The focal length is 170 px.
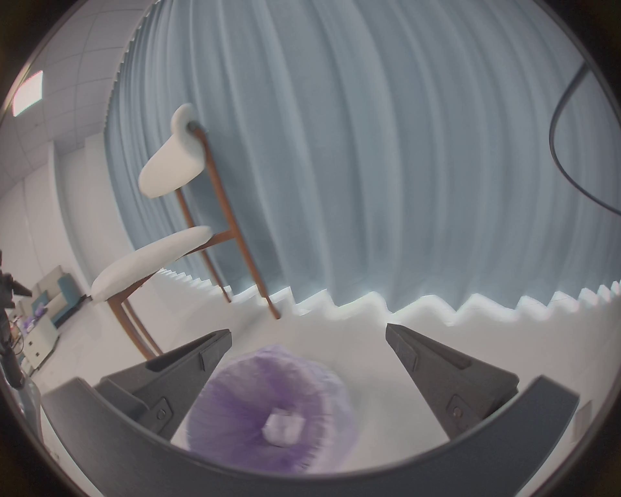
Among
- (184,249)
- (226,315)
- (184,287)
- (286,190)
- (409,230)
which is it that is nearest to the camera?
(184,249)

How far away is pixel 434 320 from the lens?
457mm

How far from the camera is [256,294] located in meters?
0.863

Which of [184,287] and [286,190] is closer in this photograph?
[286,190]

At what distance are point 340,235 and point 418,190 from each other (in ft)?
0.825

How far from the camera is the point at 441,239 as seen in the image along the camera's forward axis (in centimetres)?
40.4

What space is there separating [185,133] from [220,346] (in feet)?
1.488

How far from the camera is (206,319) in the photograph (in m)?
0.721

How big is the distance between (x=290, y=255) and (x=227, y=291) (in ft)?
1.593

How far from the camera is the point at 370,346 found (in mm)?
455

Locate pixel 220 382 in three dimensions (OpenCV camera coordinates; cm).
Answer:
(-16.1, 23.9, 22.7)

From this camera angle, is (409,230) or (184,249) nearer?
(184,249)

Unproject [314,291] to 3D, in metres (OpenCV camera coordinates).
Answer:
(0.018, 0.182, 0.705)

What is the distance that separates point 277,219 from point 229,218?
0.160m

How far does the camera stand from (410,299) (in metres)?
0.508

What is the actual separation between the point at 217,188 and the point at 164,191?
0.306 metres

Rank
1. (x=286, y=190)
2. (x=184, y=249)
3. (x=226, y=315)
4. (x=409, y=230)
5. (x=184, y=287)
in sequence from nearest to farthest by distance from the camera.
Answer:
(x=184, y=249), (x=409, y=230), (x=286, y=190), (x=226, y=315), (x=184, y=287)

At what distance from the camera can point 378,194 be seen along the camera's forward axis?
0.413 m

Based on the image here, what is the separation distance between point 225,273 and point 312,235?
19.96 inches

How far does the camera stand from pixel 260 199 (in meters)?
0.534

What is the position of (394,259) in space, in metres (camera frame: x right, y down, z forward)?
(0.236, 0.029, 0.434)

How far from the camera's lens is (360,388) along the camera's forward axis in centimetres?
34.5
